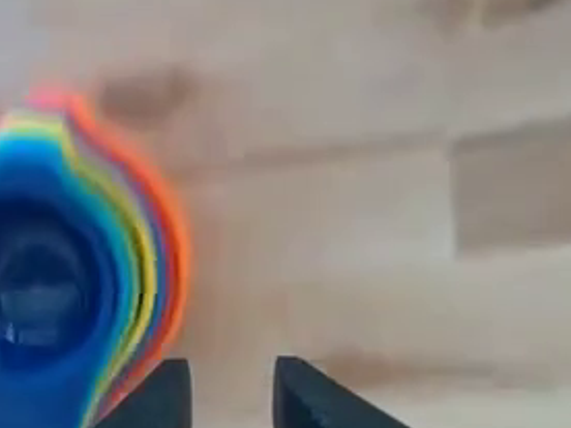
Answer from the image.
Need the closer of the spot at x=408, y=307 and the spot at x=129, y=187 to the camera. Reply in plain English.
The nearer to the camera, of the spot at x=408, y=307 and the spot at x=129, y=187, is the spot at x=129, y=187.
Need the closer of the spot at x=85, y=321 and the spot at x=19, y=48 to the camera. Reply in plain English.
The nearer to the camera, of the spot at x=85, y=321 and the spot at x=19, y=48, is the spot at x=85, y=321.
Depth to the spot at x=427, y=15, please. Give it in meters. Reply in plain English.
From the viewpoint of this photo, the spot at x=427, y=15 is 0.24 m away.
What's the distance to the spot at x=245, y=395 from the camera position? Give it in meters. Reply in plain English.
The distance from the camera to the spot at x=245, y=395 is 0.25 m.
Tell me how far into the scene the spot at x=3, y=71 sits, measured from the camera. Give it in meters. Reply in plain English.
The spot at x=3, y=71 has a depth from the camera of 0.24 m.
